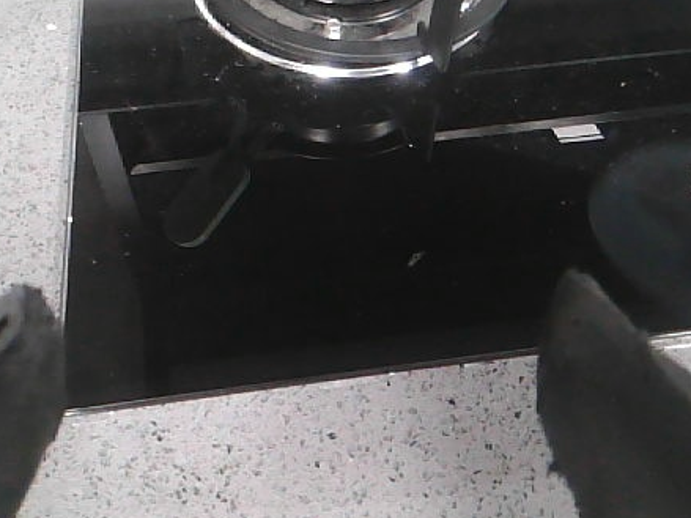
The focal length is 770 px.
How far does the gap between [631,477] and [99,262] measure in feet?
0.894

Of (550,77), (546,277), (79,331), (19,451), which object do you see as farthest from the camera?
(550,77)

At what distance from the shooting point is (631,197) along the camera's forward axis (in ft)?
1.154

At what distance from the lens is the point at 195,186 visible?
0.346m

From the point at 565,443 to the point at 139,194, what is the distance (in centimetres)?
27.4

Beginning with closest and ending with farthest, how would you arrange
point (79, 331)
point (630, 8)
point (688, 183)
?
point (79, 331)
point (688, 183)
point (630, 8)

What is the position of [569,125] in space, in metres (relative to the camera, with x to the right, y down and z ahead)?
(0.108, -0.065, 0.373)

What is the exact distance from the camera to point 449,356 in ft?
1.018

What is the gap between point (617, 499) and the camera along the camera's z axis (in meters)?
0.091

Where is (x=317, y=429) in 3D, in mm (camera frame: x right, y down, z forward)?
(-11, 63, 296)

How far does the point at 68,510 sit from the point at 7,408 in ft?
0.690

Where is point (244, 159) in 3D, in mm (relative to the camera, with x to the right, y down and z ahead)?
(-47, -46, 355)

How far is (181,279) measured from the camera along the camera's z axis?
32.2cm

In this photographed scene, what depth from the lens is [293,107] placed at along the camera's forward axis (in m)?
0.372

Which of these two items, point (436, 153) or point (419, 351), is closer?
point (419, 351)

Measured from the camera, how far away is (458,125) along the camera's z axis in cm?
37.0

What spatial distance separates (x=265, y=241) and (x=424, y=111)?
0.349 ft

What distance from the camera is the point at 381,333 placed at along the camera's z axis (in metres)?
0.314

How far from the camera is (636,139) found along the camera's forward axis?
37.0cm

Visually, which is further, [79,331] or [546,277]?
[546,277]

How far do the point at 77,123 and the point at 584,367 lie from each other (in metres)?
0.318

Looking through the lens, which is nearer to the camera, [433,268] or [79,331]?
[79,331]

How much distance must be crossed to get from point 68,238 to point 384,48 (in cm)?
17.5
